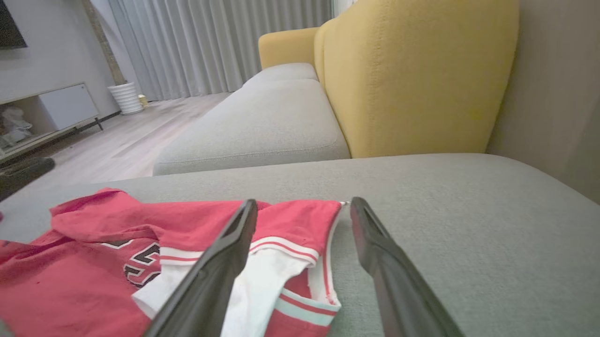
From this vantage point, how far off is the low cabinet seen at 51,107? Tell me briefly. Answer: Approximately 192.5cm.
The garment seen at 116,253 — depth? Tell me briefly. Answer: Approximately 22.7cm.
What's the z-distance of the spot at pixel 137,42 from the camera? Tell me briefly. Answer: About 330.7cm.
